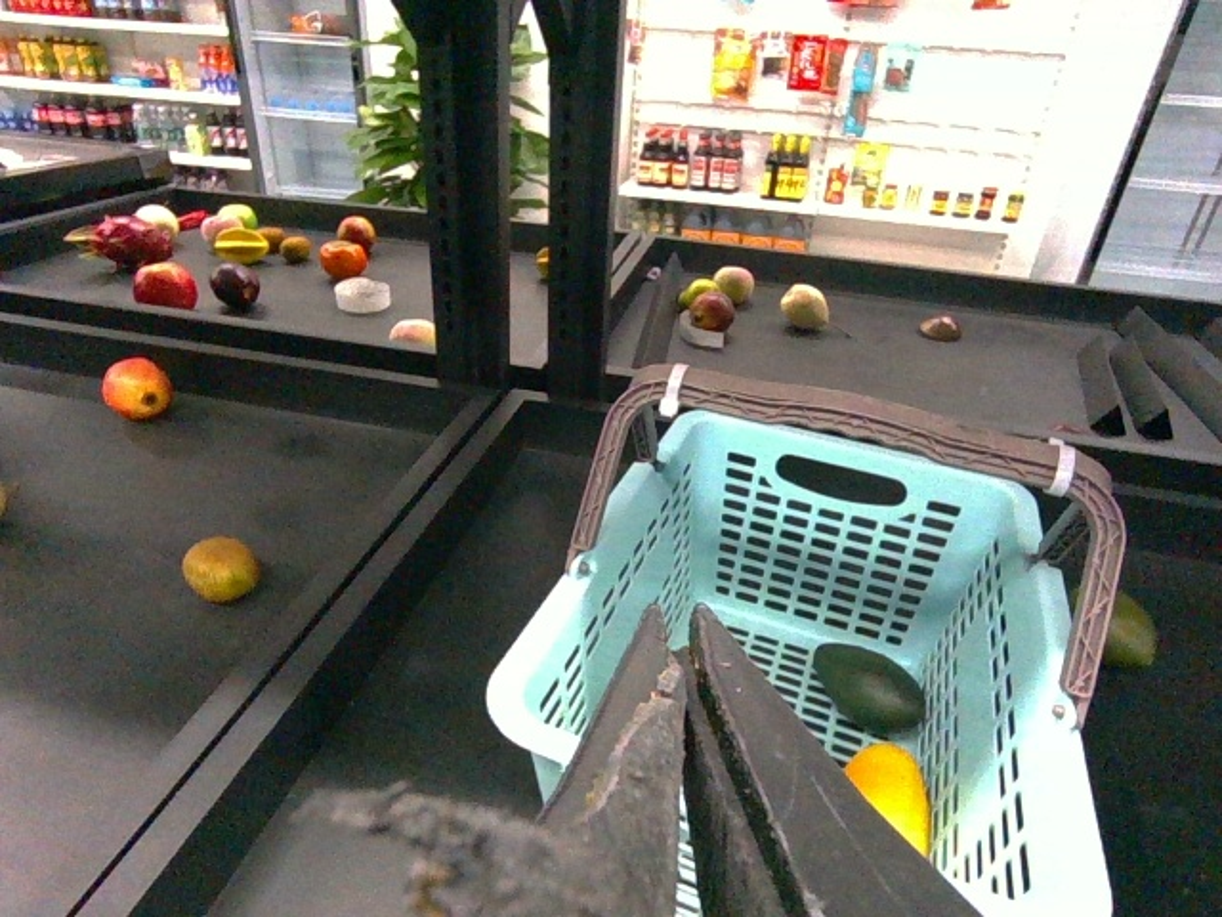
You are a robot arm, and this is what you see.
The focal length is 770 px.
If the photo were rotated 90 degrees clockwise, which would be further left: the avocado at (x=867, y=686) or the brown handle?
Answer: the avocado
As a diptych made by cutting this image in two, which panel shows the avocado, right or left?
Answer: right
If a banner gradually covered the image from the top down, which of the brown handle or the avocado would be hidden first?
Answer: the brown handle
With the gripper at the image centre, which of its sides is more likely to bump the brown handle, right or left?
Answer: right
